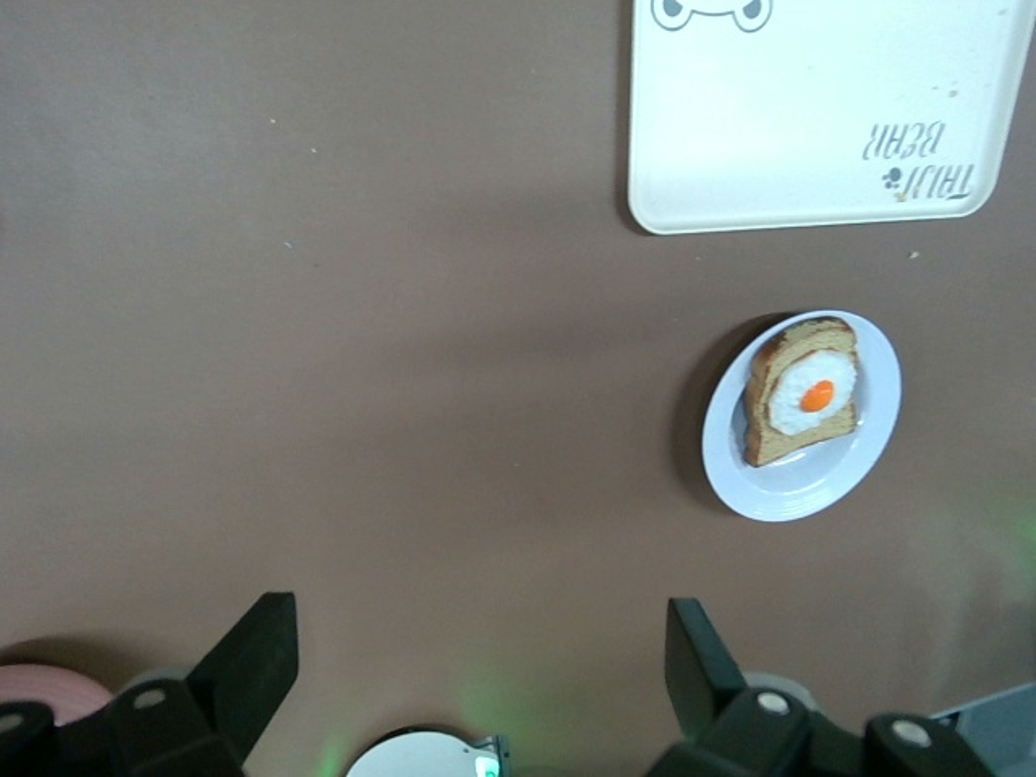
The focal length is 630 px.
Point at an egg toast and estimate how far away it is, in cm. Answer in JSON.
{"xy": [811, 363], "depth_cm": 56.0}
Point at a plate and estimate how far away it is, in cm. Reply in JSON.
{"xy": [789, 489], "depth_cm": 64.4}
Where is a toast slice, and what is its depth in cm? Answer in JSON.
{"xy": [829, 332], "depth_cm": 55.5}
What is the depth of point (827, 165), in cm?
55.5
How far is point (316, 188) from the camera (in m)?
0.460
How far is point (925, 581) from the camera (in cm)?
78.2
